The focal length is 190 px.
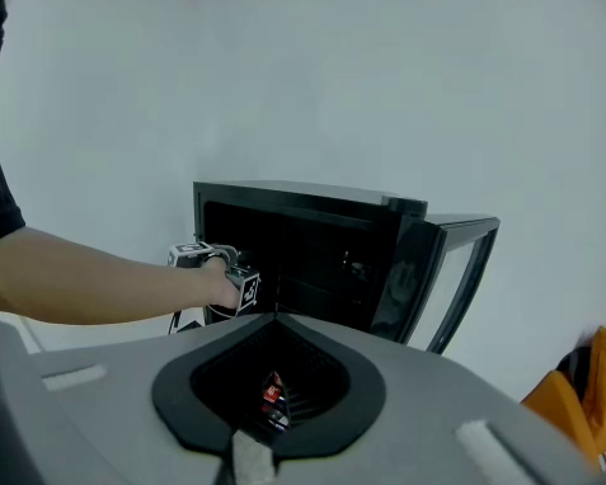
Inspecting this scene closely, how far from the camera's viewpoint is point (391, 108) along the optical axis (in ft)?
1.532

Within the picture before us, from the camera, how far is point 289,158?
646 mm

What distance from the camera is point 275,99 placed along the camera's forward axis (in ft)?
1.938

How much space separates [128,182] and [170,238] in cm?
34.5

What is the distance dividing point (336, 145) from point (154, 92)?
0.823 m

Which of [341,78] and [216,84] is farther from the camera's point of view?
[216,84]

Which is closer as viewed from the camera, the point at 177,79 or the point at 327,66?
the point at 327,66

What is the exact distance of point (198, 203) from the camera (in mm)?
333

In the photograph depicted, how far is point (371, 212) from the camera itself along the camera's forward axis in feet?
0.753

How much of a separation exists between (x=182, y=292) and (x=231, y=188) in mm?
184

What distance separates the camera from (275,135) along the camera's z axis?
2.093 ft

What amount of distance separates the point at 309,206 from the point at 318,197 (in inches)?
0.70

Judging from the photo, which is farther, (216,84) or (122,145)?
(216,84)

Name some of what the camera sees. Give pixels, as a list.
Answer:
- fridge [305,243]

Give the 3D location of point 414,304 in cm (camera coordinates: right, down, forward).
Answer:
(11.6, 6.4, 18.5)

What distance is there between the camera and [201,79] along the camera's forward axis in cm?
65.2

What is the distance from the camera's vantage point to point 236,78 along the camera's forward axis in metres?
0.607

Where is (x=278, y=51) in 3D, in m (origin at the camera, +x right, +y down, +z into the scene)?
(-0.070, -0.710, 0.517)
